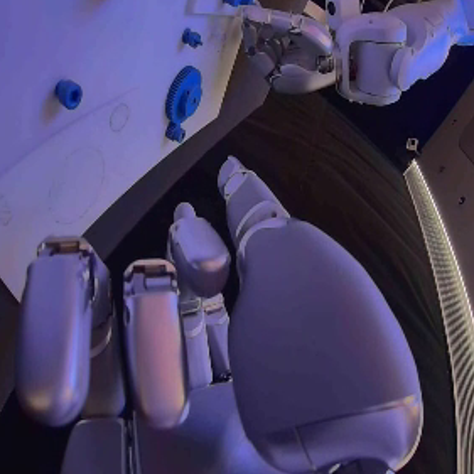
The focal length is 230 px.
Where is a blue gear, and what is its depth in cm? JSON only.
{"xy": [183, 100], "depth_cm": 24.1}
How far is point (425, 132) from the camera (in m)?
2.239
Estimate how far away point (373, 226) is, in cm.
137.7
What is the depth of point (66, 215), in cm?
16.8
